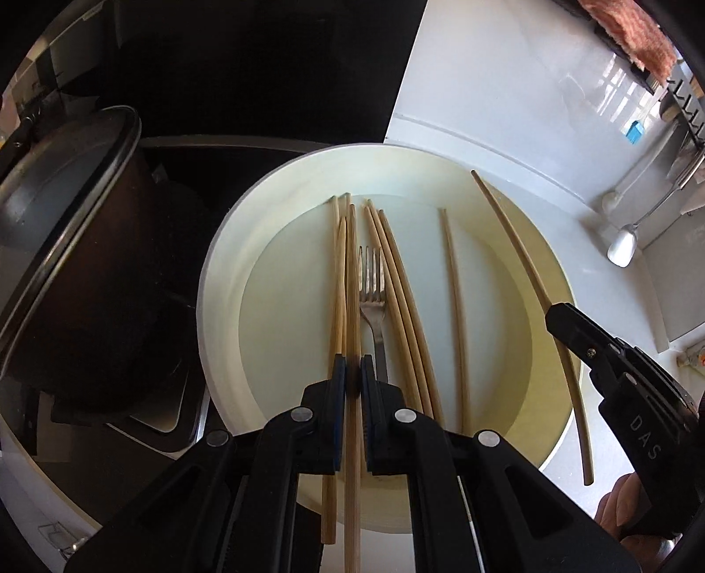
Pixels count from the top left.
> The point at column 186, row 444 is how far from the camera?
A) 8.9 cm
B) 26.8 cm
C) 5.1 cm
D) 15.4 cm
D)
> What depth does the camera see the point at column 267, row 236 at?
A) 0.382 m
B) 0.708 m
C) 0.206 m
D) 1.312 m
C)
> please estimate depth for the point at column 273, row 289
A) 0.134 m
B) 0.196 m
B)
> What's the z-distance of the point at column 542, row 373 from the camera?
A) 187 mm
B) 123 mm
A)
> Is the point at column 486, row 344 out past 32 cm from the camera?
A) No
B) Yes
A)
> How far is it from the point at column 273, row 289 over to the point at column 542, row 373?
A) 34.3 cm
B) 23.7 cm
B)
